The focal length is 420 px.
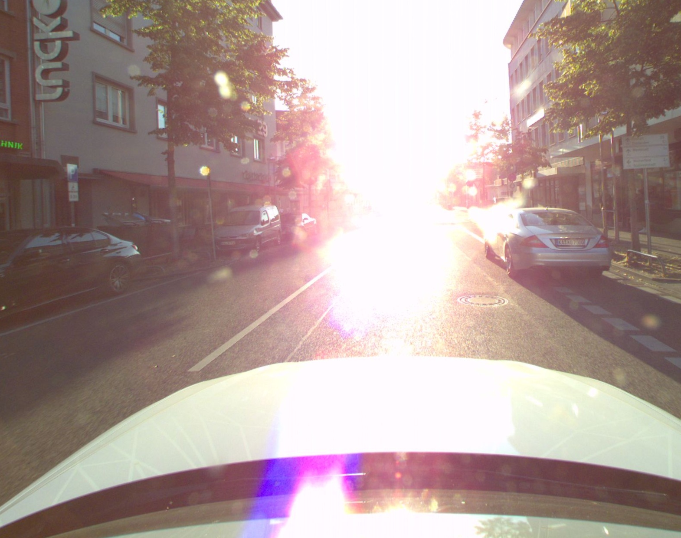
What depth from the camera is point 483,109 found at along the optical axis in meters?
29.3

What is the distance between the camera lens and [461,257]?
11.4m

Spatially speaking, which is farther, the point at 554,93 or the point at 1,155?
the point at 554,93

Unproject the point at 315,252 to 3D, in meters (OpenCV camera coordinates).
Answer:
(-0.79, -0.59, 14.23)

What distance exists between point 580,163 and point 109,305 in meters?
23.1

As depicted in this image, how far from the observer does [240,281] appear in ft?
30.4

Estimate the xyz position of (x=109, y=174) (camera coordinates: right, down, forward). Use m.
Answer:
(-7.59, -3.18, 14.63)

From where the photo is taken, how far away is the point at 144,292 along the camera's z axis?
361 inches

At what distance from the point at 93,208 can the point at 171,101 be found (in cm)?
617

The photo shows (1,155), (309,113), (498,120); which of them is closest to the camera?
(1,155)

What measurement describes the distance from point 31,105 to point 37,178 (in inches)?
87.6

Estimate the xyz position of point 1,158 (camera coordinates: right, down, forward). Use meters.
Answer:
(-7.46, -2.51, 9.99)

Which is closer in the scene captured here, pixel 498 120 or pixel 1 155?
pixel 1 155

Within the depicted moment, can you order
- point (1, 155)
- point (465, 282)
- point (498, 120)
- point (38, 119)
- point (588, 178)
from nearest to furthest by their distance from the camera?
point (465, 282)
point (1, 155)
point (38, 119)
point (588, 178)
point (498, 120)

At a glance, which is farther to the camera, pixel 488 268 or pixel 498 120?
pixel 498 120

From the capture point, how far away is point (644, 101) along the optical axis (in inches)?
315

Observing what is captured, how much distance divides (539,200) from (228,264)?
2767 centimetres

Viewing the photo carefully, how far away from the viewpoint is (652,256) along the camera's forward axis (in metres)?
9.98

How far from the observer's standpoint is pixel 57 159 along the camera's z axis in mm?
13082

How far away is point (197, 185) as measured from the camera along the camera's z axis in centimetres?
1824

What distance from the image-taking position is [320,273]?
31.1 ft

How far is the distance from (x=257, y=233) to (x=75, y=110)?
674 centimetres

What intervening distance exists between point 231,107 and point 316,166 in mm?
15410
